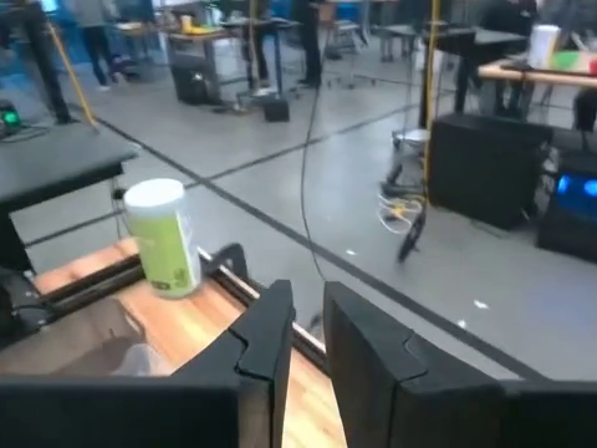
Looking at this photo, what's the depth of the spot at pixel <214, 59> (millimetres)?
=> 3595
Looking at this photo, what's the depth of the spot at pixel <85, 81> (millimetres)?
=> 4049
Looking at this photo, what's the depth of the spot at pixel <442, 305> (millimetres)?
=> 1738
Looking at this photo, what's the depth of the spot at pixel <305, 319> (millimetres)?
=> 1660
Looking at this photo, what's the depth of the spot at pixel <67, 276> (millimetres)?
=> 769
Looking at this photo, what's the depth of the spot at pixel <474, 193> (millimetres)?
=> 2182
